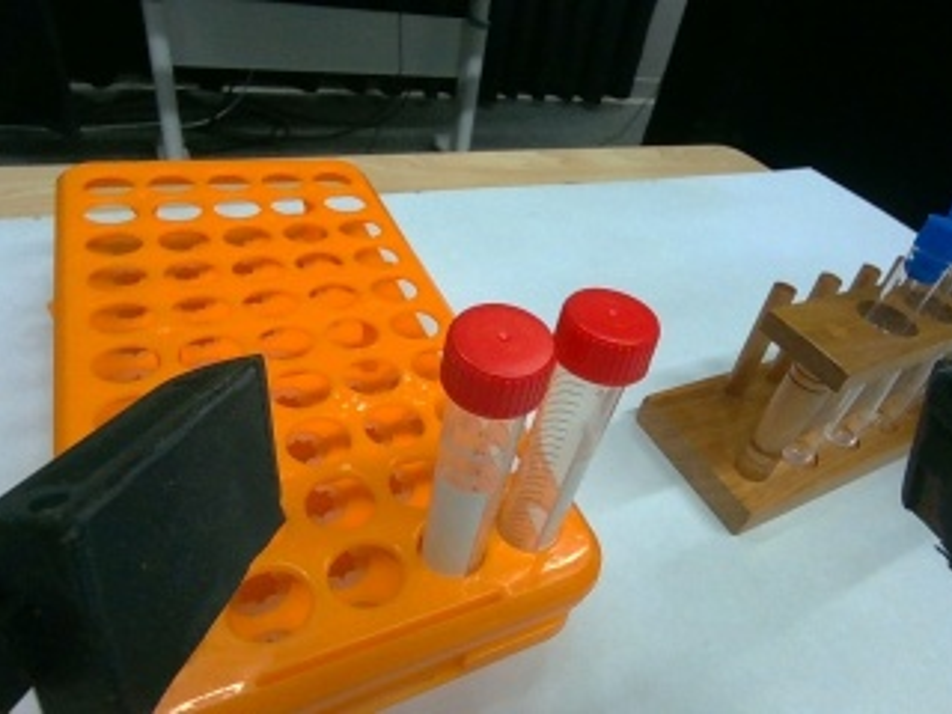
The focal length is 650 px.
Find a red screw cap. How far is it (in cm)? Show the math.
Location: (495, 349)
Opposite edges: (496, 304), (496, 417)
Size in pixels = 417 - 304 = 113 px
Actual size ~ 2.2 cm
Distance = focal length * actual size / size in pixels = 650 * 2.2 / 113 = 12.7 cm
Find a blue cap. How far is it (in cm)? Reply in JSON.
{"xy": [947, 242], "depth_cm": 21.2}
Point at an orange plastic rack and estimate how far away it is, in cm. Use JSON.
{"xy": [230, 260], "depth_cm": 23.9}
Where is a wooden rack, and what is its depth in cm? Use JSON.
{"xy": [724, 423], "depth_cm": 27.7}
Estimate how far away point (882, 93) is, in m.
1.063
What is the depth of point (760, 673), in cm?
21.0
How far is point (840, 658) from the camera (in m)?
0.220
